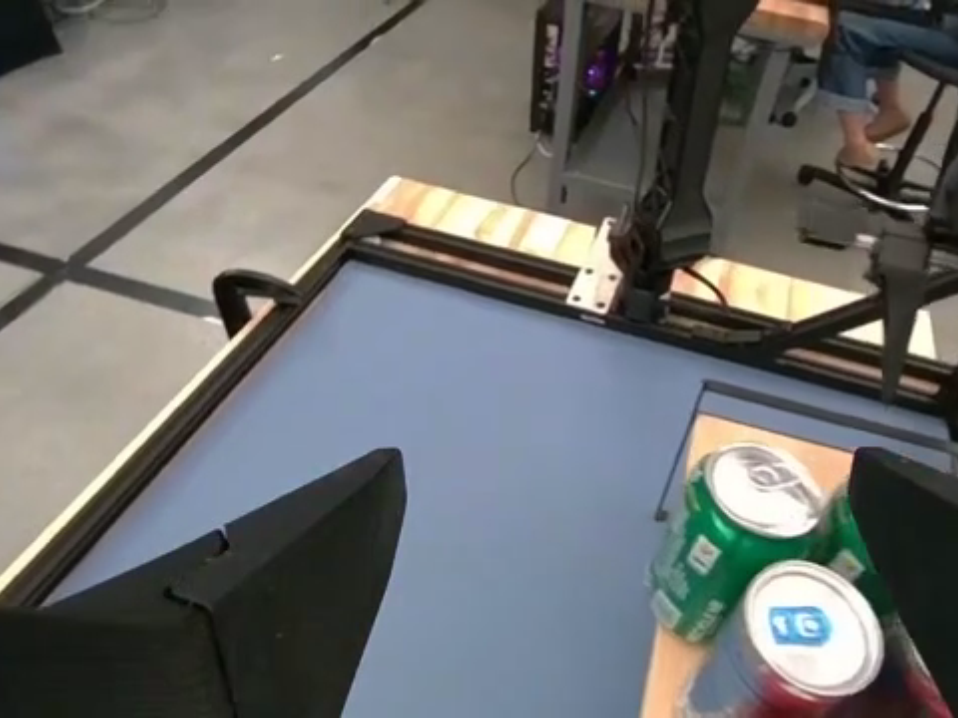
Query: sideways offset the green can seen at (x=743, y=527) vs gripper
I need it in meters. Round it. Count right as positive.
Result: +0.06
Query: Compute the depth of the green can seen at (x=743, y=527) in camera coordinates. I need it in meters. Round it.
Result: 0.28
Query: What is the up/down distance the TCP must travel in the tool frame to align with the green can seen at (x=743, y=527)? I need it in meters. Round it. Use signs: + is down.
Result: +0.11
